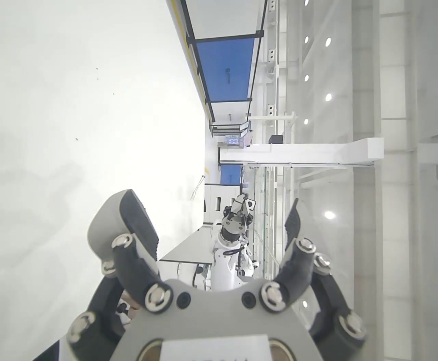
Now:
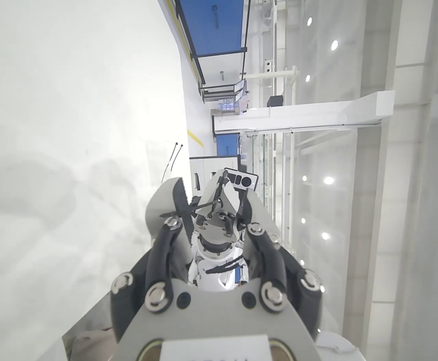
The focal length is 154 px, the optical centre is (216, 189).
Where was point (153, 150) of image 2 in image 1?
[186, 179]
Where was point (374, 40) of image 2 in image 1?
[364, 94]
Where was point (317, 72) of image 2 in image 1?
[314, 118]
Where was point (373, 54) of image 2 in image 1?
[363, 106]
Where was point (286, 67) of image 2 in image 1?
[286, 112]
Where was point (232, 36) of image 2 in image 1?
[240, 89]
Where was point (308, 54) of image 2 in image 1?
[306, 103]
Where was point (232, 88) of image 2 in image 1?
[238, 127]
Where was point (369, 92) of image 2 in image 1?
[361, 137]
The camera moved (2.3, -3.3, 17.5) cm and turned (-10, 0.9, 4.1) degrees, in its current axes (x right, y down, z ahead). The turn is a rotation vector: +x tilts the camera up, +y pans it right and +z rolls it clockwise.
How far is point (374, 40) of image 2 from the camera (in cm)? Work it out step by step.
In image 1: (364, 94)
Lens distortion: too large to triangulate
Depth by eye: about 245.5 cm
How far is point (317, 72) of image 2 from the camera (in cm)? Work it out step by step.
In image 1: (314, 118)
Lens distortion: small
Corrected for the turn = (314, 118) rotated by (10, -0.9, -4.1) degrees = (314, 75)
Shift in x = 314 - 317 = -3 px, too small to triangulate
Depth by eye: about 372.3 cm
